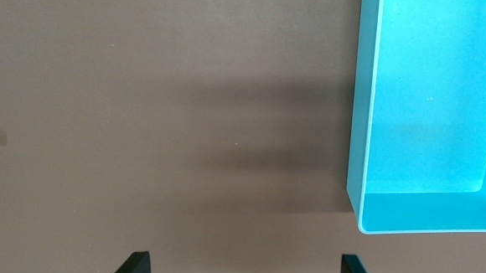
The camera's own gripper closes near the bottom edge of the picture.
(1) In which lateral direction, left or right, does the blue box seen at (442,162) sit relative to the gripper?
a. left
b. right
Solution: b.
(2) Estimate how much forward motion is left before the fingertips come level with the blue box.
a. 182 millimeters
b. 343 millimeters
c. 645 millimeters
d. 97 millimeters
Solution: b.
